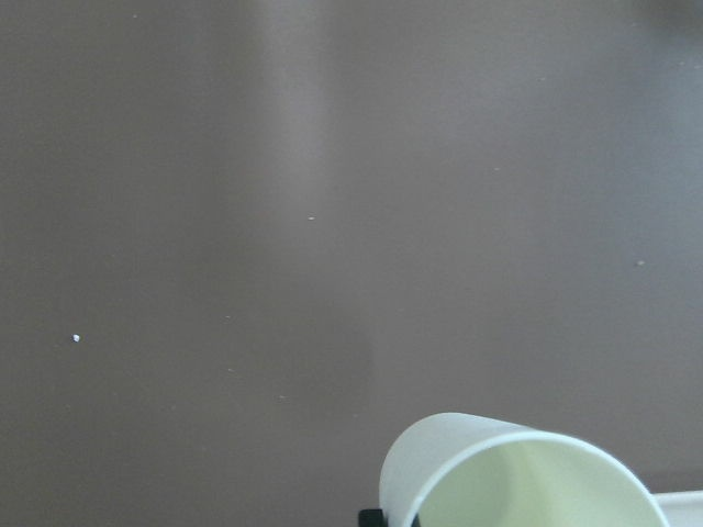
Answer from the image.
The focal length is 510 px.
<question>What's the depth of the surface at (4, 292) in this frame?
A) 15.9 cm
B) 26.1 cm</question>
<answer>B</answer>
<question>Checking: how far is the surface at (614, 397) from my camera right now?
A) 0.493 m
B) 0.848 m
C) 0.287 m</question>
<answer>C</answer>
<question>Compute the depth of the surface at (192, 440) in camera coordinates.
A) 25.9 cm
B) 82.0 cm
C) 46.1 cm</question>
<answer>A</answer>
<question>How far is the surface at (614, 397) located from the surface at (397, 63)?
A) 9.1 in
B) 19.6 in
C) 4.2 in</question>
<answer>A</answer>
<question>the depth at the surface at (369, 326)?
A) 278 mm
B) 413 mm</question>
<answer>A</answer>
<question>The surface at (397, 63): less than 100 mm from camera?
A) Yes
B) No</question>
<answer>B</answer>
